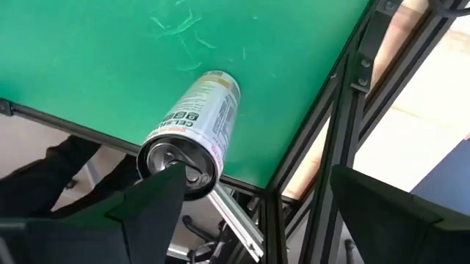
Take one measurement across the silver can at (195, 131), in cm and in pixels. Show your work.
Real size ≈ 5.0 cm
Opposite edges: (165, 116), (227, 147)
Size in the image = √((227 - 165)² + (147 - 116)²) = 69 px
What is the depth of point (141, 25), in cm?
25.7
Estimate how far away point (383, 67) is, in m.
0.260
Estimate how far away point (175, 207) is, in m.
0.090
